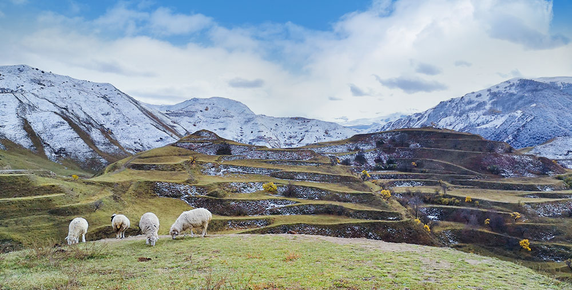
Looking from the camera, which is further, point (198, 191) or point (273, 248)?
point (198, 191)

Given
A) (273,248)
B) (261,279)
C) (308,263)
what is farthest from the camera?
(273,248)

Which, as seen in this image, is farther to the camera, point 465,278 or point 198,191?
point 198,191

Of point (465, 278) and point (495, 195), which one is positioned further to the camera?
point (495, 195)

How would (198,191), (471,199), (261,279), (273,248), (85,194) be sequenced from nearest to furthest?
(261,279)
(273,248)
(85,194)
(198,191)
(471,199)

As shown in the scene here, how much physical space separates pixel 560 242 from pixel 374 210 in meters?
34.6

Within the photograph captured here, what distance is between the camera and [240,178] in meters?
60.4

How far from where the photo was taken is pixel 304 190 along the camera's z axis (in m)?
55.8

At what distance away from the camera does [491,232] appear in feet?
177

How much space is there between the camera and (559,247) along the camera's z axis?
48.6 meters

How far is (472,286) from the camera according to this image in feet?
40.8

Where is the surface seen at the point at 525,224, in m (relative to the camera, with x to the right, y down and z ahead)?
(47.12, 15.67, 54.00)

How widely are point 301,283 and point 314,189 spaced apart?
4484 cm

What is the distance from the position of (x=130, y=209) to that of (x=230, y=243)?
80.5ft

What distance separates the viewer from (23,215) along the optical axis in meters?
29.6

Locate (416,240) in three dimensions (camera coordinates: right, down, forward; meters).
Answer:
(21.17, 15.52, 44.53)

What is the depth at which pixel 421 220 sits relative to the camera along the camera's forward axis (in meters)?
57.1

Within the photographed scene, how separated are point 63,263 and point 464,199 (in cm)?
7293

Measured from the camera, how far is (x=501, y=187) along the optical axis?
73.4 m

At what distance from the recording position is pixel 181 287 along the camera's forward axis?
1038 cm

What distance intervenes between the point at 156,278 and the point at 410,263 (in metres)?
13.6

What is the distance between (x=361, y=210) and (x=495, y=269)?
33.7 m

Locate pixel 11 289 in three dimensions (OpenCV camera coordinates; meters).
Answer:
(-10.08, 5.31, 10.10)
